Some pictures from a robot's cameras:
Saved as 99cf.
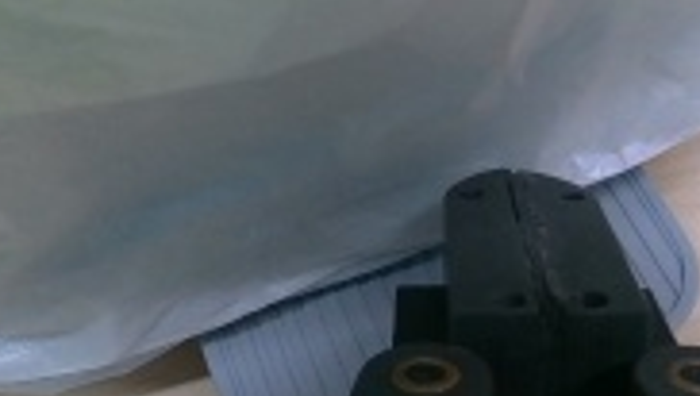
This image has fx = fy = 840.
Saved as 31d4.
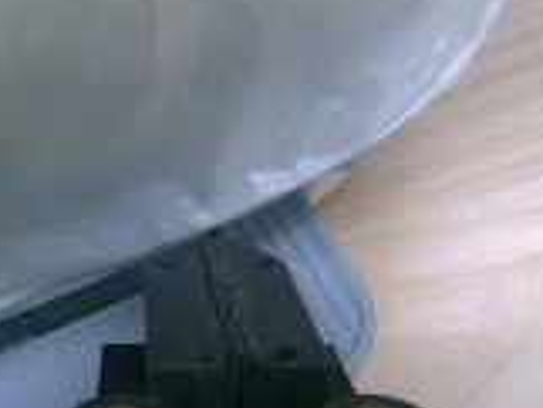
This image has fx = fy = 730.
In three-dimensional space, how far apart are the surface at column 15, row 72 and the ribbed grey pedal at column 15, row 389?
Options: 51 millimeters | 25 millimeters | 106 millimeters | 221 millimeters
51 millimeters
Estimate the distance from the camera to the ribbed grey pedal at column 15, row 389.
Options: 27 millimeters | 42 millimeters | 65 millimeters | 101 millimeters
101 millimeters
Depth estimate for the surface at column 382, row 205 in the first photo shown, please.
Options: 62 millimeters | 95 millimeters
95 millimeters
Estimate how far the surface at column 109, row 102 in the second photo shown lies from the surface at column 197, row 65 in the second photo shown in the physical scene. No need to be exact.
11 millimeters
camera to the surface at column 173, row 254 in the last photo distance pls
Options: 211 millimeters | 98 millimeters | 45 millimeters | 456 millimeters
98 millimeters
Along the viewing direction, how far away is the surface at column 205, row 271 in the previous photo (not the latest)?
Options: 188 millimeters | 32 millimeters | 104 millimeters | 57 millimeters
104 millimeters
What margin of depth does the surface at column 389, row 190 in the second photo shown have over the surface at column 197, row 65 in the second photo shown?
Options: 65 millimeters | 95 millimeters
65 millimeters
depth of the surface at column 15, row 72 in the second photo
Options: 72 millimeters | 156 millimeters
72 millimeters
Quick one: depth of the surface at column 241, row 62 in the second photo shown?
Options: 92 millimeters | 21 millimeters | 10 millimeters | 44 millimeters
92 millimeters
